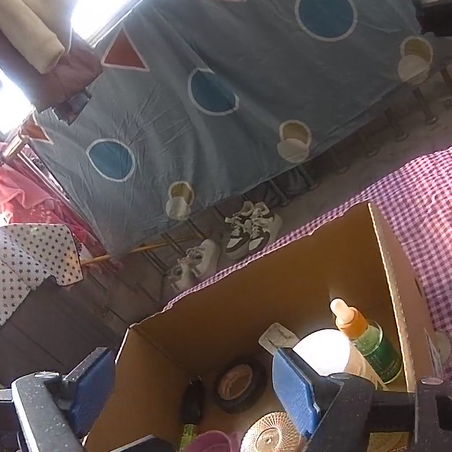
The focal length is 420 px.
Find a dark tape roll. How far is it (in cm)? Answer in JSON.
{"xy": [239, 385], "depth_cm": 41.1}
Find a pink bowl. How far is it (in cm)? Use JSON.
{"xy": [212, 450], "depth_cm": 36.5}
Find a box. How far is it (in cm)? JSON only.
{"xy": [353, 258], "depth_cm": 32.5}
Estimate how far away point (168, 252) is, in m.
1.937
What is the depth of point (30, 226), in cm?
134.9
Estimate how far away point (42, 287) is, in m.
1.289
